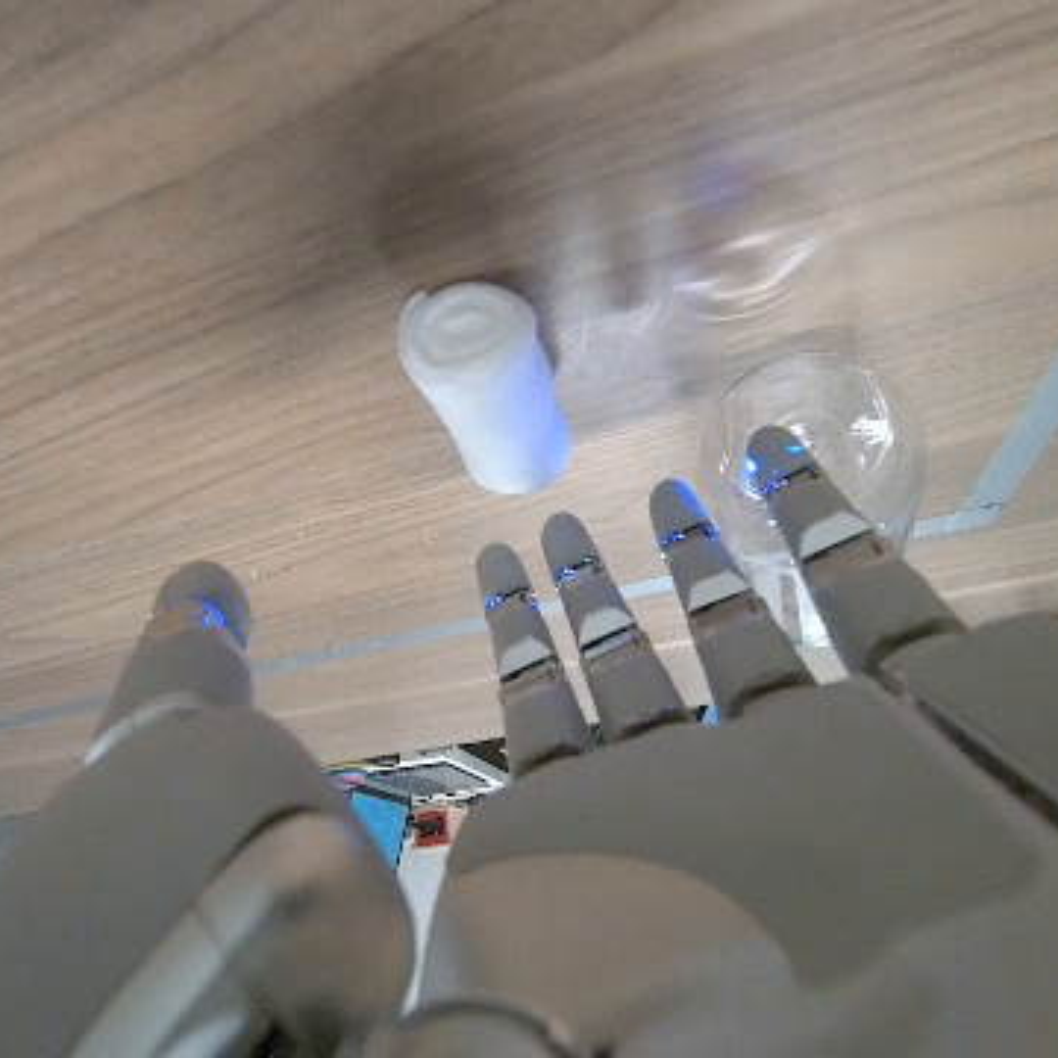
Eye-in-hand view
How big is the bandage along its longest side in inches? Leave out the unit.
2.2
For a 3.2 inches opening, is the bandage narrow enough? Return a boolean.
true
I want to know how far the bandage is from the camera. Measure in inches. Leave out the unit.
6.2
